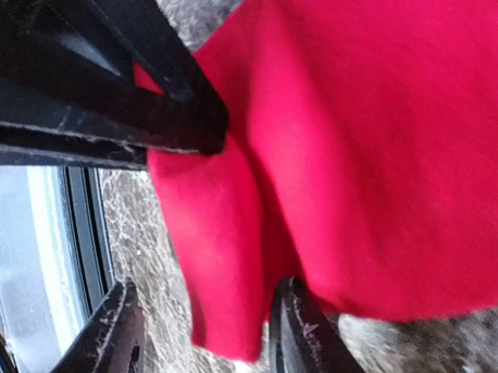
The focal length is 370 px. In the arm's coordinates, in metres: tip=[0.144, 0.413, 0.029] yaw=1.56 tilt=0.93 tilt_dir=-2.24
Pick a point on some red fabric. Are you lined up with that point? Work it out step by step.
Red fabric: at (384, 69)
Going straight down, the gripper lands at: (216, 297)
Error right in the image ≈ 0.031 m
Error up in the image ≈ 0.050 m
Image right, in the arm's axes = (cos(yaw), sin(yaw)) = (cos(1.56), sin(1.56)) = (0.011, 1.000)
Image up, in the arm's axes = (-sin(yaw), cos(yaw)) = (-1.000, 0.011)
Move = error right × image right + error up × image up = 0.031 × (0.011, 1.000) + 0.050 × (-1.000, 0.011) = (-0.050, 0.032) m
Goal = tip + move = (0.144, 0.413) + (-0.050, 0.032) = (0.094, 0.445) m
Distance to move = √((-0.050)² + 0.032²) = 0.059 m
Lined up (within 0.02 m)? 0.059 ≥ 0.02, so no
